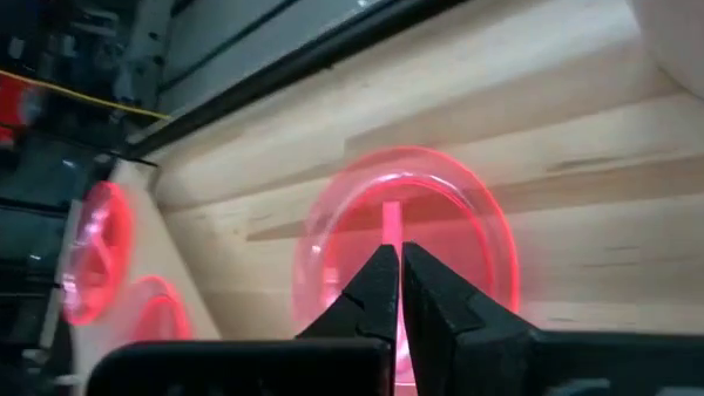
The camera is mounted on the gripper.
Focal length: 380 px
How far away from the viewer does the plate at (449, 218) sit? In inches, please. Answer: 8.6 in
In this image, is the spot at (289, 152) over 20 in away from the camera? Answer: no
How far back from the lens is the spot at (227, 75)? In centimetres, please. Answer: 240.2 cm
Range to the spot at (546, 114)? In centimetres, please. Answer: 19.5 cm
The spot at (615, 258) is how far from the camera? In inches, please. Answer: 6.4 in
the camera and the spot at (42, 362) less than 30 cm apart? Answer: no
